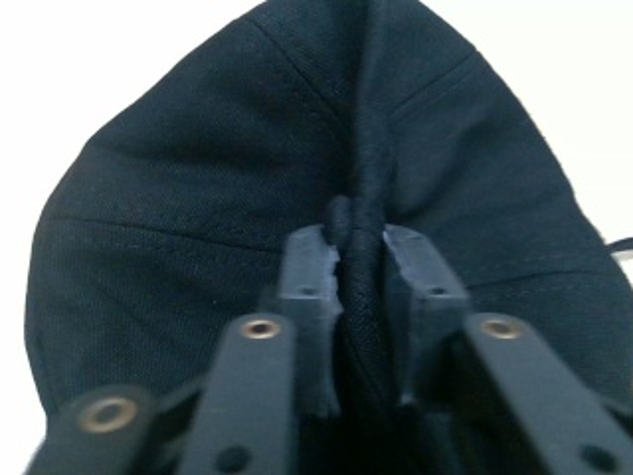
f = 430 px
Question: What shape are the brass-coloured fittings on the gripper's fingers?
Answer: They are round, like small rings.

Question: Compare the depth of point <311, 349> and the cap near <364, 179>. Which is farther?
Answer: The cap near <364, 179>

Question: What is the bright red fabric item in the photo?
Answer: The fabric item is dark navy, not red.

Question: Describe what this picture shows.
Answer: A gripper's two dark jaws are pinching a fold of a dark navy fabric item with stitched seams, against a plain white background.

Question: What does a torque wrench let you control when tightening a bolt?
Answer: It lets you control how much turning force is applied to the bolt.

Question: Need depth of point <602, 28> from the camera.
Answer: ~10.3 in

